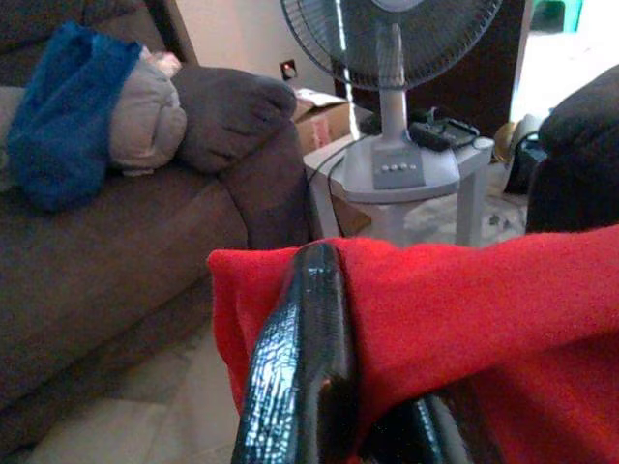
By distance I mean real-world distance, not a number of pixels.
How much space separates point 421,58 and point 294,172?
40.6 cm

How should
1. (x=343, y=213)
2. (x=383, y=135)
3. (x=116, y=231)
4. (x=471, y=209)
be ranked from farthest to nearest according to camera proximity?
(x=343, y=213)
(x=471, y=209)
(x=383, y=135)
(x=116, y=231)

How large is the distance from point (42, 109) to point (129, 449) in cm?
70.1

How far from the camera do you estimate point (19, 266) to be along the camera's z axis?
2.251ft

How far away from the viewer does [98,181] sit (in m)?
0.787

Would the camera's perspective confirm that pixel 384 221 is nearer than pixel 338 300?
No

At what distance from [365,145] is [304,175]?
175 millimetres

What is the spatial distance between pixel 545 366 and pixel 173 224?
78.8cm

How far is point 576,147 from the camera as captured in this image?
1.627 feet

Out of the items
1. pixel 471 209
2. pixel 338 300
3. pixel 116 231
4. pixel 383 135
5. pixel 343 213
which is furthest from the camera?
pixel 343 213

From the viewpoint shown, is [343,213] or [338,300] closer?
[338,300]

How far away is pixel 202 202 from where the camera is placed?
2.688 ft

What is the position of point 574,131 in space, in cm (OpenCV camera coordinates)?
(33.3, -12.7, 49.4)

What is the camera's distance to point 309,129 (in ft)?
3.358

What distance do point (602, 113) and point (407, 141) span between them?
38.8 cm

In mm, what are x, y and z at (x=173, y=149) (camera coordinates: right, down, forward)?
(-301, -177, 841)

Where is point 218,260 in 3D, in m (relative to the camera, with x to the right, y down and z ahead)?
(-0.026, 0.008, 0.107)

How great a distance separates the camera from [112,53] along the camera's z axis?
772mm

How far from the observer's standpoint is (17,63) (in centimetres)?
97.5

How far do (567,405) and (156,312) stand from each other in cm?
88.6

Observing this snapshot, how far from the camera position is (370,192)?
76.5 centimetres

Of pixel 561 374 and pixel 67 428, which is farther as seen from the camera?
pixel 67 428

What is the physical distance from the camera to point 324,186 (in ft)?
3.107
